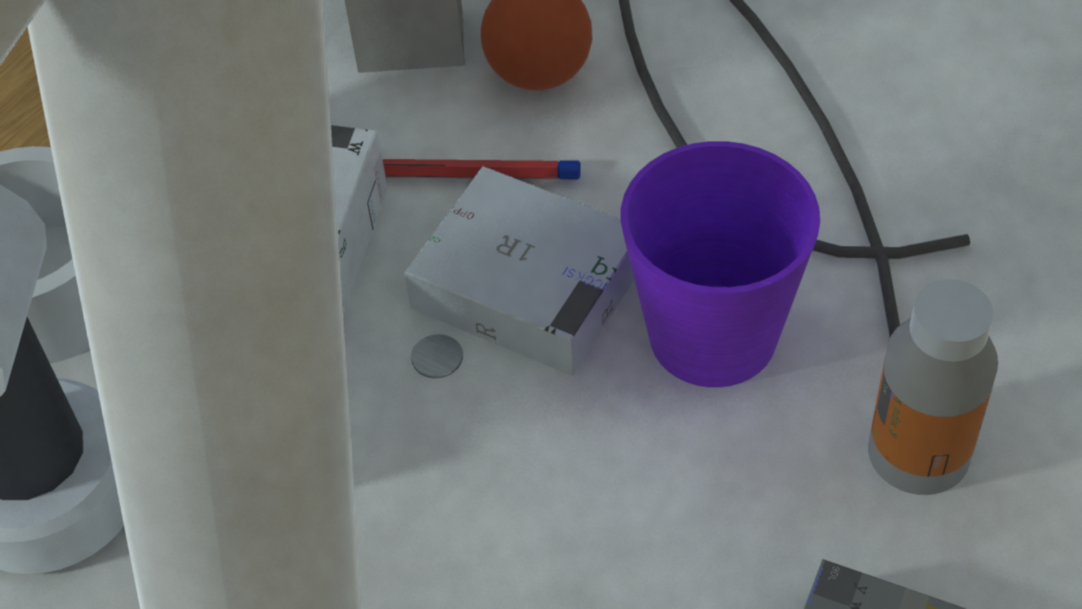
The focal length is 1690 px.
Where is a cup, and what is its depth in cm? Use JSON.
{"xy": [718, 243], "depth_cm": 76.5}
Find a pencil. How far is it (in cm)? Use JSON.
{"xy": [475, 166], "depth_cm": 82.8}
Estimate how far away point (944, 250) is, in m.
0.794
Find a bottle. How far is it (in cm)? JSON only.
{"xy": [934, 389], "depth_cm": 65.7}
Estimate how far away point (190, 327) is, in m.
0.375
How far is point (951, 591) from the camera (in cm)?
68.7
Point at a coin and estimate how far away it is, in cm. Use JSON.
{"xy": [437, 356], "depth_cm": 76.8}
